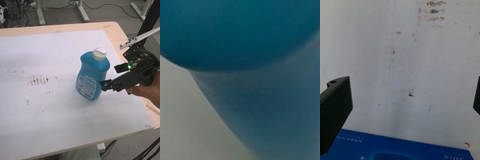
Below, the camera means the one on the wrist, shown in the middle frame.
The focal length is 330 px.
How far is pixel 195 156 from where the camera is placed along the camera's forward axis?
0.219 metres

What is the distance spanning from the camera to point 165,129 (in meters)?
0.232

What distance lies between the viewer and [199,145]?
22.1 cm

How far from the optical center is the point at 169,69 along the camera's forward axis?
0.251 meters

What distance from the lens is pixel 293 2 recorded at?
0.196ft

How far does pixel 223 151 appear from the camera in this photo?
0.216 m

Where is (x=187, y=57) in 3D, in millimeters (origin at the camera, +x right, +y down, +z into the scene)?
(-10, -4, 67)

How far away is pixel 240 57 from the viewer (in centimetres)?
6.4

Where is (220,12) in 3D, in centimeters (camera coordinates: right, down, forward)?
(-0.3, -1.2, 6.0)

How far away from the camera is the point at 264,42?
0.205ft

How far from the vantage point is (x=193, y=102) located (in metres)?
0.235
